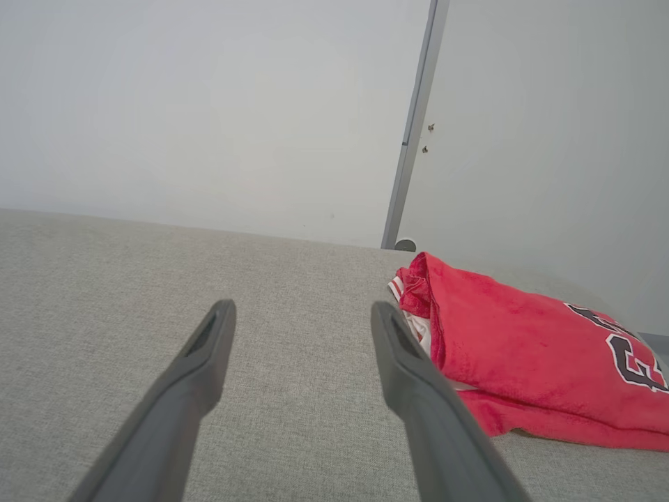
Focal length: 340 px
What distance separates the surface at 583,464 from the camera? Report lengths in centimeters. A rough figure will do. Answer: 23 cm
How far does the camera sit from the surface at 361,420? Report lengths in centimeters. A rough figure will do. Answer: 23 cm
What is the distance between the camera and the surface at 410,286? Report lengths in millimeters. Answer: 313 mm
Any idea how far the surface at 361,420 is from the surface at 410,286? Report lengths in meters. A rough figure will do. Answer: 0.13 m
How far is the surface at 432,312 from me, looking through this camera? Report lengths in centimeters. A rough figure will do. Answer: 29 cm
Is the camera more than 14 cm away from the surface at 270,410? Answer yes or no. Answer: yes
